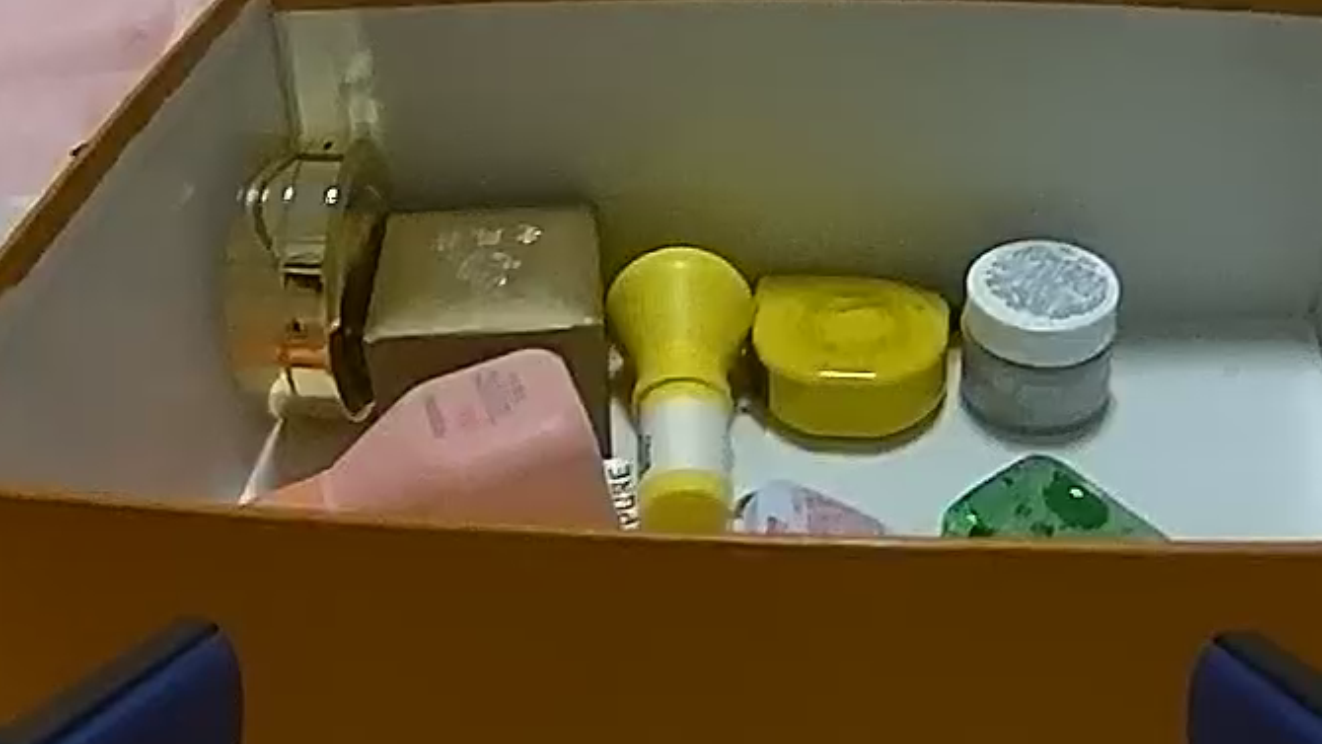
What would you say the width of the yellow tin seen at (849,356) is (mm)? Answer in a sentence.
The yellow tin seen at (849,356) has a width of 50 millimetres.
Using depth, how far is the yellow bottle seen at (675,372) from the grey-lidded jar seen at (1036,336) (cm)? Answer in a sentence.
A straight line from the yellow bottle seen at (675,372) to the grey-lidded jar seen at (1036,336) would be 8.9 centimetres long.
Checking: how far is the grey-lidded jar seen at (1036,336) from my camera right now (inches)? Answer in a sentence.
The grey-lidded jar seen at (1036,336) appears at a camera distance of 14.1 inches.
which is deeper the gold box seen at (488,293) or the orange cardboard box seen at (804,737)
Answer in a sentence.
Between the gold box seen at (488,293) and the orange cardboard box seen at (804,737), the more distant from the lens is the gold box.
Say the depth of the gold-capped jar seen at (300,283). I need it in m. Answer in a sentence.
The estimated depth of the gold-capped jar seen at (300,283) from the camera is 0.356 metres.
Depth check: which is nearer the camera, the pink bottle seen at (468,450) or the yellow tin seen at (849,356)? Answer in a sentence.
Looking at the pink bottle seen at (468,450) and the yellow tin seen at (849,356), the camera sits closer to the pink bottle.
